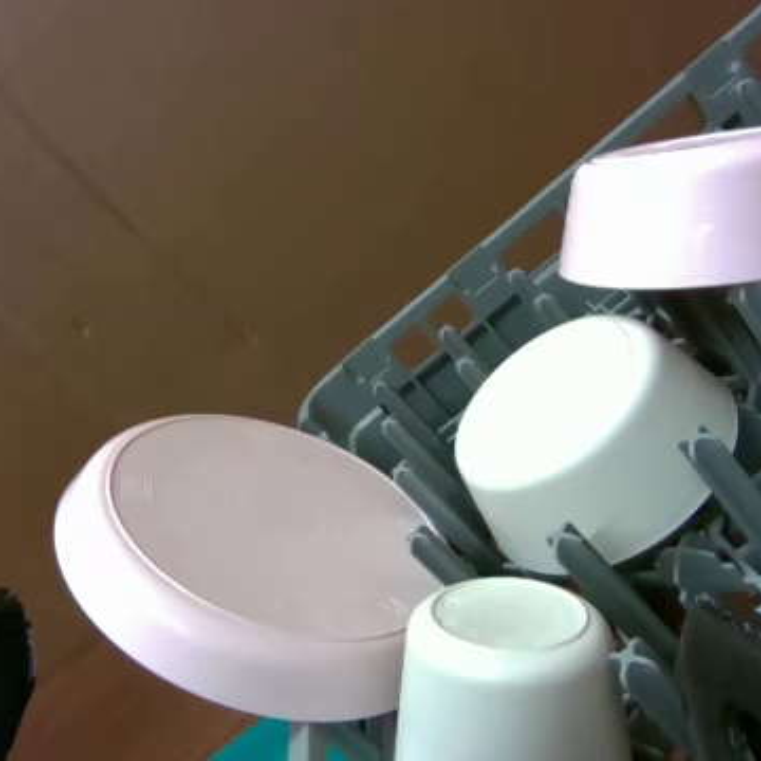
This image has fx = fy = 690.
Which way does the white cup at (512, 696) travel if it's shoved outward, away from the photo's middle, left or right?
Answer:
right
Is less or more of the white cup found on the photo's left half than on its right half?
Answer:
less
